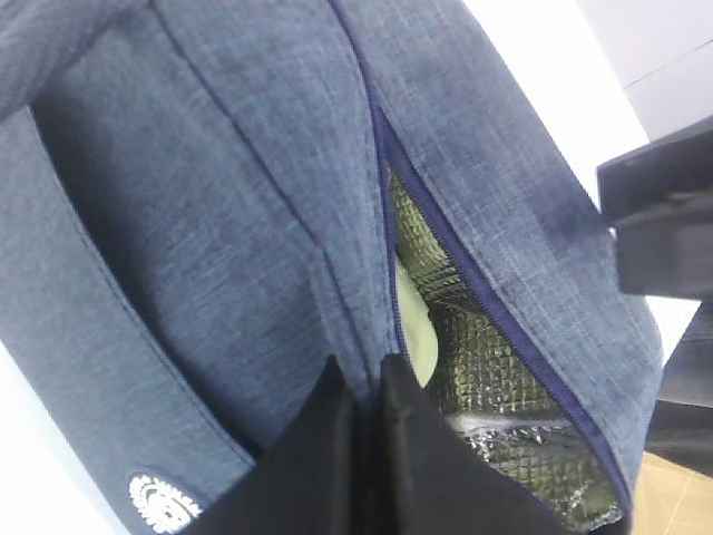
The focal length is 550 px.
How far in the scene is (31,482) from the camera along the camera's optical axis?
0.214m

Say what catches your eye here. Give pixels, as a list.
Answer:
- pale green lunch box [414,324]

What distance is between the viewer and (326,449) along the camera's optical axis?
8.0cm

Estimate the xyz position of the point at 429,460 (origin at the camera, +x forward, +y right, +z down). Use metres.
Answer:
(0.077, 0.010, 0.030)

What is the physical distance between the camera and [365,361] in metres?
0.099

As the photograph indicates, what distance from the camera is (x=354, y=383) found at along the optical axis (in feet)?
0.327

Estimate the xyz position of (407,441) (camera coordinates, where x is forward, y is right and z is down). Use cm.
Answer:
(8.2, 0.8, 2.9)

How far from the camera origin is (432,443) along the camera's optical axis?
82 mm

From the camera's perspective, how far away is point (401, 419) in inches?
3.48

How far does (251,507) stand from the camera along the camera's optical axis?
0.216ft

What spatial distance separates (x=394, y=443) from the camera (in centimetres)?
8.2
